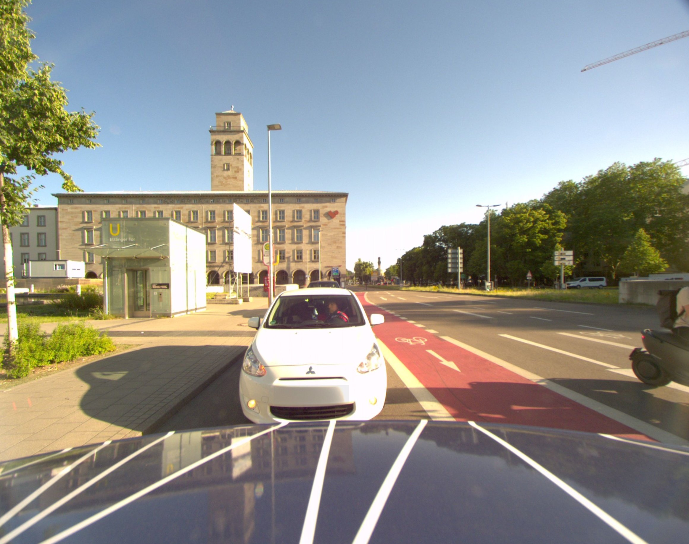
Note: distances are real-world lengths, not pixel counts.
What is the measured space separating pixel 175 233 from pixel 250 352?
1097 centimetres

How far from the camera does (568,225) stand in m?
53.9

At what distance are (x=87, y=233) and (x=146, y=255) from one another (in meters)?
62.5

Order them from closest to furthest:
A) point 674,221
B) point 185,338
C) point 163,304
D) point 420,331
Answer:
1. point 185,338
2. point 420,331
3. point 163,304
4. point 674,221

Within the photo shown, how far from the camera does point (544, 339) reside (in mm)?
7360

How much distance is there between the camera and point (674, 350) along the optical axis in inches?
134

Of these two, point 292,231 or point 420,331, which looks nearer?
point 420,331

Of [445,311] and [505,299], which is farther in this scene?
[505,299]

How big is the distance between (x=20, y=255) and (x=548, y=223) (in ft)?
367

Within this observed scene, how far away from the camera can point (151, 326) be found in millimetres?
9505

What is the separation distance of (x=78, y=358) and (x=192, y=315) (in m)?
8.14

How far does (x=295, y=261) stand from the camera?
5573 centimetres

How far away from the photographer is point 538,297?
18311 millimetres

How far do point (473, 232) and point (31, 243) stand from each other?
10358 centimetres

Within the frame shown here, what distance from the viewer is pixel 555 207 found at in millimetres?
66439

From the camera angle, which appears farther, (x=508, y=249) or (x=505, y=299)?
(x=508, y=249)

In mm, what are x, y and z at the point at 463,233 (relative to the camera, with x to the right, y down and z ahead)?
(31884, -10187, 74889)

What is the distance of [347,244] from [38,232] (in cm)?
6673

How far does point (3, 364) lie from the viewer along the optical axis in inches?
176

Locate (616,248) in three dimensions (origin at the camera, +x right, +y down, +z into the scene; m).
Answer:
(51.20, -4.26, 53.56)

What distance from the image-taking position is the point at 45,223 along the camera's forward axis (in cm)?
5821

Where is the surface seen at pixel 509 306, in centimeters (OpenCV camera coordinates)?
(912, 195, 1537)

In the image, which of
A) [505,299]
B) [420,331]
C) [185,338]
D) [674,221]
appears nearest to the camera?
[185,338]
